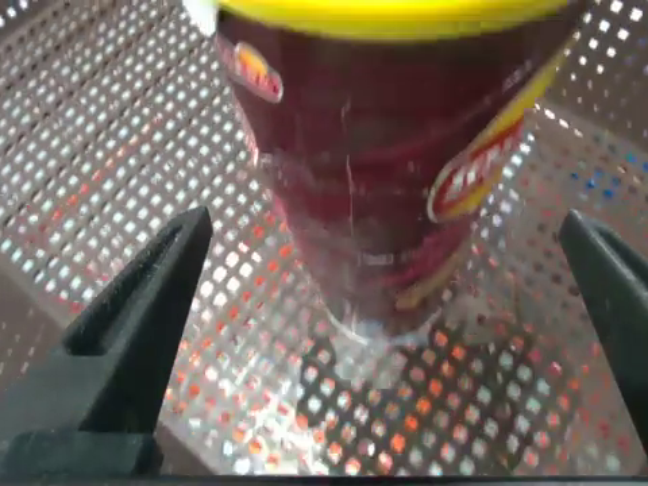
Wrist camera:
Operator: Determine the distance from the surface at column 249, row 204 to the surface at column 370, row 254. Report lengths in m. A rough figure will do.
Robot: Close to 0.17 meters.
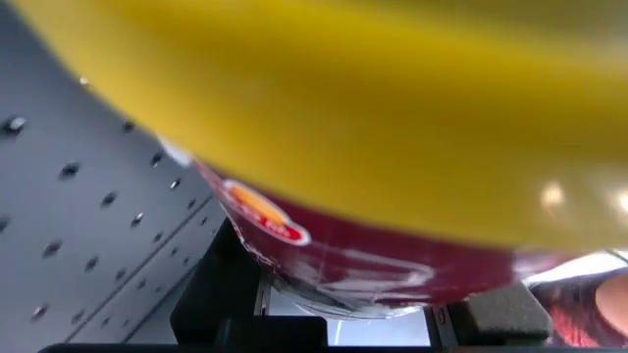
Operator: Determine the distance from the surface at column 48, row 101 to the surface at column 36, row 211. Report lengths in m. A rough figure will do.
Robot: Close to 0.04 meters.
